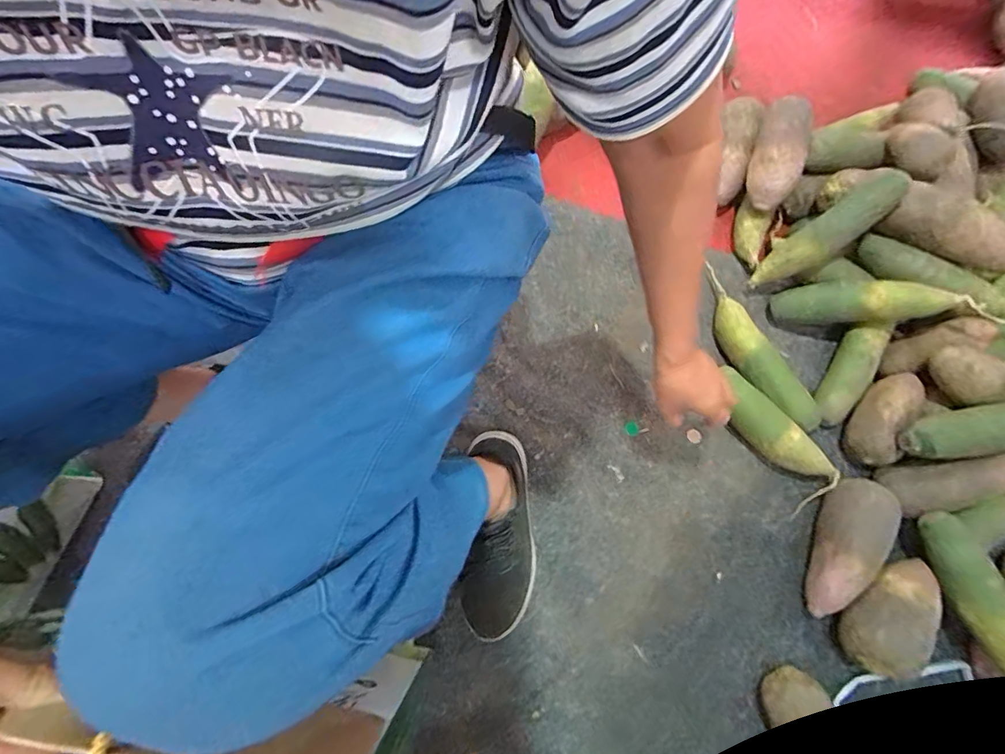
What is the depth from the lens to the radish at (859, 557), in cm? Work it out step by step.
Opposite edges: (865, 478), (822, 618)
Real size across the line of sight ≈ 18.0 cm
Apparent size = √((865 - 822)² + (618 - 478)²) = 146 px
Focal length ≈ 460 px
Distance from the camera = focal length × real size / apparent size = 460 × 18.0 / 146 = 56.7 cm
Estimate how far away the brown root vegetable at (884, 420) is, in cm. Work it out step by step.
Opposite edges: (905, 372), (863, 466)
Real size across the line of sight ≈ 13.5 cm
Apparent size = √((905 - 863)² + (466 - 372)²) = 103 px
Distance from the camera = focal length × real size / apparent size = 460 × 13.5 / 103 = 60.3 cm
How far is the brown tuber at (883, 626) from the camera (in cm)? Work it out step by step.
Opposite edges: (892, 563), (892, 678)
Real size across the line of sight ≈ 13.7 cm
Apparent size = 678 - 563 = 115 px
Distance from the camera = focal length × real size / apparent size = 460 × 13.7 / 115 = 54.8 cm
